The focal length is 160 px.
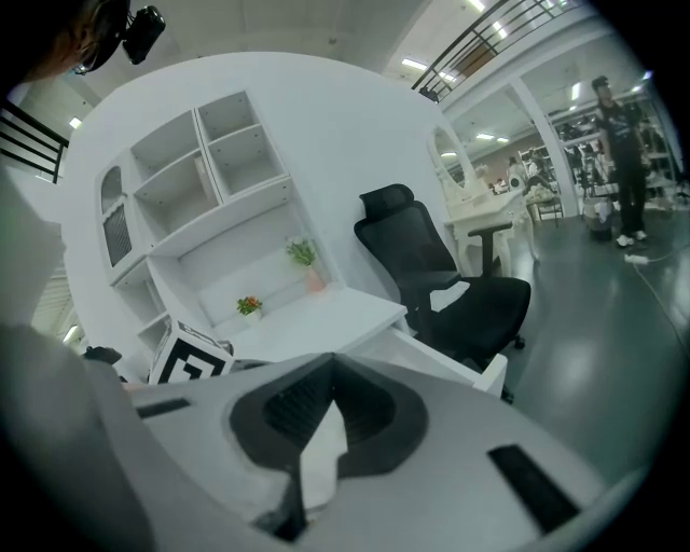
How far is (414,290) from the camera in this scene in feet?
1.621

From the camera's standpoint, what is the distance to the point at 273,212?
78.8 centimetres

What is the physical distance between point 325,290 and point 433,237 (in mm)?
741

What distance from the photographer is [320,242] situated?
662mm

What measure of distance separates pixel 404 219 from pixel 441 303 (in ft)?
1.728

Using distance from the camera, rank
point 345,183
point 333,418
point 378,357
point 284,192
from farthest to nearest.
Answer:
1. point 345,183
2. point 284,192
3. point 378,357
4. point 333,418

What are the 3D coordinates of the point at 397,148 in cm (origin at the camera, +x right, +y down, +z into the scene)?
(43.6, -96.3, 100.7)

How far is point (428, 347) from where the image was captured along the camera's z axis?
10.13 inches

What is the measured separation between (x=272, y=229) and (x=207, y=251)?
358 millimetres

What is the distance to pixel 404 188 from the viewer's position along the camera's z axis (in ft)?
2.881

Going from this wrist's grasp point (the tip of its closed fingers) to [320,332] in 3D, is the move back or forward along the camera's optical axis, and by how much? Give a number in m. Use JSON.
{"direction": "forward", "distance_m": 0.289}

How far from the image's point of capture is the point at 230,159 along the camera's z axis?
62.0cm

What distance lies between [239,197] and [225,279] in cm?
42.3

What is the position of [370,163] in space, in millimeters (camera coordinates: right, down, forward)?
(202, -737, 934)

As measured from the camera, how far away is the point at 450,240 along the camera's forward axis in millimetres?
1205

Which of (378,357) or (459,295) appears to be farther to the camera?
(459,295)

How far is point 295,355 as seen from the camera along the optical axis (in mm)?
339

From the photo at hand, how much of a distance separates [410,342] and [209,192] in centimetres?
82.2

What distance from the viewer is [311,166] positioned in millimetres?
821

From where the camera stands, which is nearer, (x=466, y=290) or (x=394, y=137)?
(x=466, y=290)

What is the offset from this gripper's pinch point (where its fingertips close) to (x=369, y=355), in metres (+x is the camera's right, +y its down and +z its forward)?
(0.086, 0.159, 0.298)

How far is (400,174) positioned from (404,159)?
0.551ft

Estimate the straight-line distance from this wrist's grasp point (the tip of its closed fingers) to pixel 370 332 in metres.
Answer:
0.223

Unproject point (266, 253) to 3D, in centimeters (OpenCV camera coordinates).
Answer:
(-37.2, -11.1, 78.8)

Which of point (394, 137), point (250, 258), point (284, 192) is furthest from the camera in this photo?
point (394, 137)

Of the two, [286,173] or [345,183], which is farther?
[345,183]

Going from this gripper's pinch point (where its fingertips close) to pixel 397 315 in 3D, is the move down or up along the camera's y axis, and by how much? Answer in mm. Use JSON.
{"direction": "down", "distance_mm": 31}
